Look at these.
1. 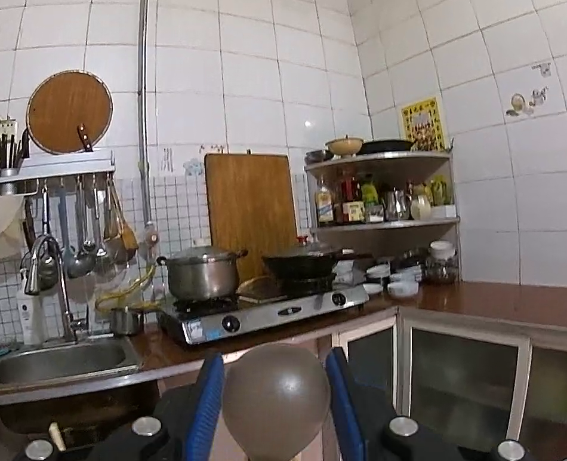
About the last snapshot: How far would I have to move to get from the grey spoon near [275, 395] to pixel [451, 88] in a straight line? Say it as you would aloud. One hundred ninety-three centimetres.
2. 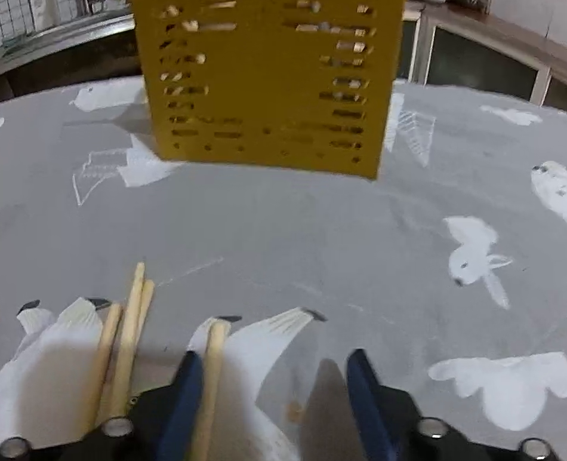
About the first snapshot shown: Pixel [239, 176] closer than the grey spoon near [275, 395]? No.
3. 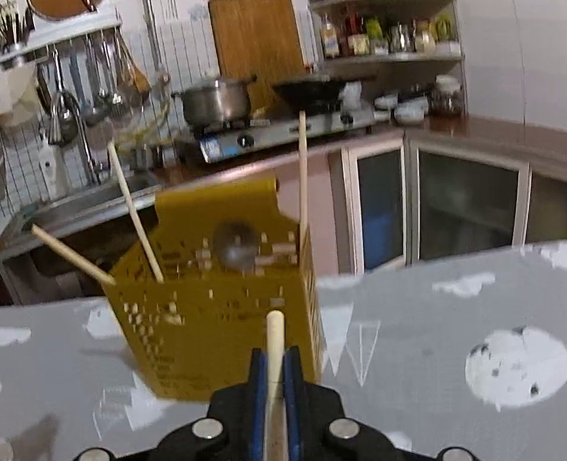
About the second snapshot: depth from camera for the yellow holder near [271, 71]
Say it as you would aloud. Twenty centimetres.
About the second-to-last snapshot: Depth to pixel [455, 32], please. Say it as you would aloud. One hundred nine centimetres.
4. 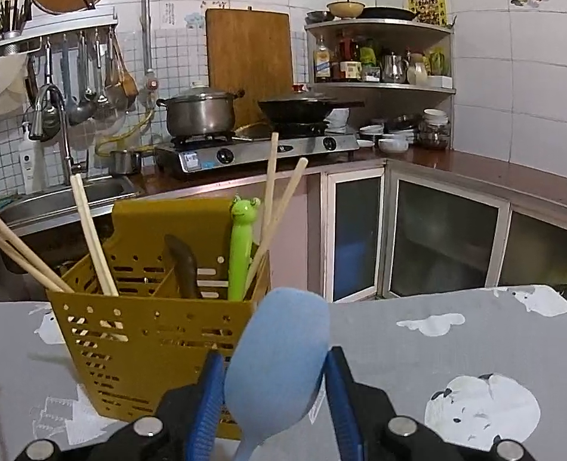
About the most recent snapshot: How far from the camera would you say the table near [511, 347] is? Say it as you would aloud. Thirty-two centimetres.
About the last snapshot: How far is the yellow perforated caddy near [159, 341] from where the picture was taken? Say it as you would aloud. Twenty-two centimetres.
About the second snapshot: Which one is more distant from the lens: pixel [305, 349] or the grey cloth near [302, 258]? The grey cloth near [302, 258].
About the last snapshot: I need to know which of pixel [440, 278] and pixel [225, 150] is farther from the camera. Pixel [440, 278].
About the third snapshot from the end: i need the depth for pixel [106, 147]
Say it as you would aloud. Twenty-five centimetres.
